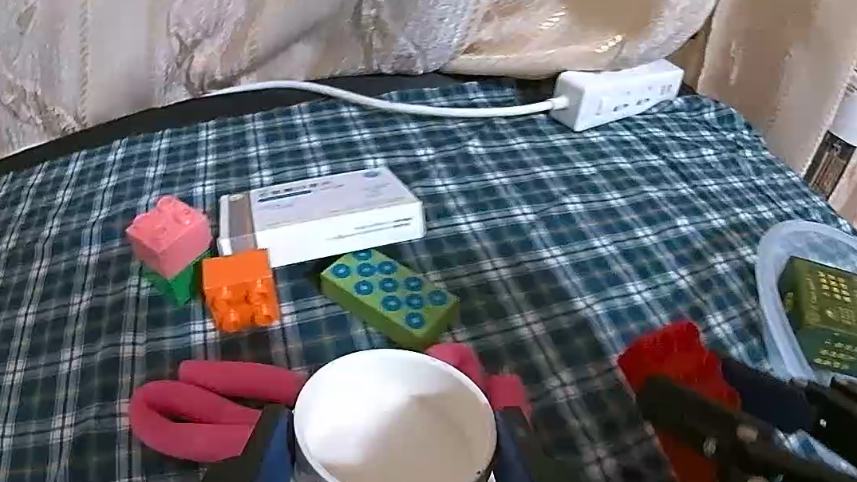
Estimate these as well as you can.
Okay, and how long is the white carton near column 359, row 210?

Probably 0.098 meters.

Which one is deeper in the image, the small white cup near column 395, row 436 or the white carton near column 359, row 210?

The white carton is further away.

